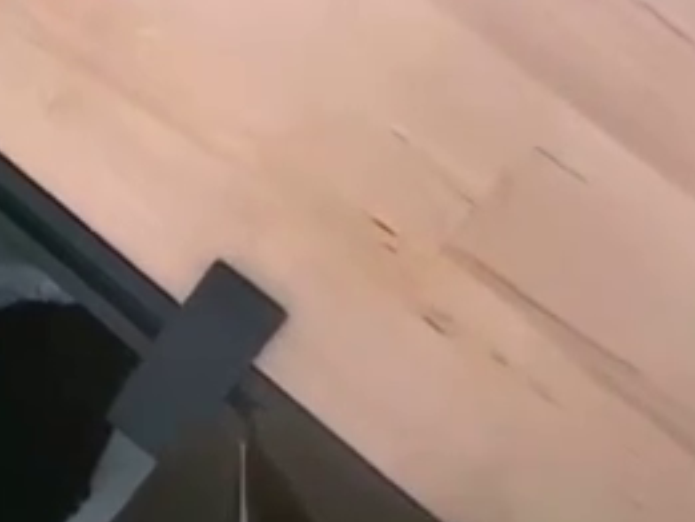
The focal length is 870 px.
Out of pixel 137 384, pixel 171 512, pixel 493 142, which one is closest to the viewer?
pixel 171 512

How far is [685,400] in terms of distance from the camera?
0.753 feet

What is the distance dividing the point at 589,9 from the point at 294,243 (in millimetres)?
89

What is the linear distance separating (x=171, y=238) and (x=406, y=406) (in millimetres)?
79

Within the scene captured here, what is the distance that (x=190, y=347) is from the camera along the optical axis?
0.786 feet

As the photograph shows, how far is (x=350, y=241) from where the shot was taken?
9.16 inches

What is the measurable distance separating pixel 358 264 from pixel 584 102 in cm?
6.6

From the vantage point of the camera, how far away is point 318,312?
23.7 cm

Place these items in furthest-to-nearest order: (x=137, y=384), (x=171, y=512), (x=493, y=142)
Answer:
(x=137, y=384), (x=493, y=142), (x=171, y=512)

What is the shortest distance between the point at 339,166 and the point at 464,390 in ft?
0.220

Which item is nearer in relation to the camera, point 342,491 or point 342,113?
point 342,491

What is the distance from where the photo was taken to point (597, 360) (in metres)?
0.230

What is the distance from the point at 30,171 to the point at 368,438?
0.401 ft

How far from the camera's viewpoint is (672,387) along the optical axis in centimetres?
22.9

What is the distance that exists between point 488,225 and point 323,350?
0.177 ft

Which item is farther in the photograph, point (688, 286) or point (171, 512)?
point (688, 286)

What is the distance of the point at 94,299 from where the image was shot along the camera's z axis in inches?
9.65

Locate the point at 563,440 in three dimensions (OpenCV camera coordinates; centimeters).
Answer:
(5.4, 4.6, 23.6)

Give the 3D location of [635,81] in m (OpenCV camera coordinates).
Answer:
(0.064, -0.041, 0.216)

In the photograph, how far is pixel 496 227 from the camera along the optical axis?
227 millimetres

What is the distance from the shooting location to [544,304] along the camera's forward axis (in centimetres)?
22.9

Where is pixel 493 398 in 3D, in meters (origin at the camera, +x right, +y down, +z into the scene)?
(0.037, 0.036, 0.236)
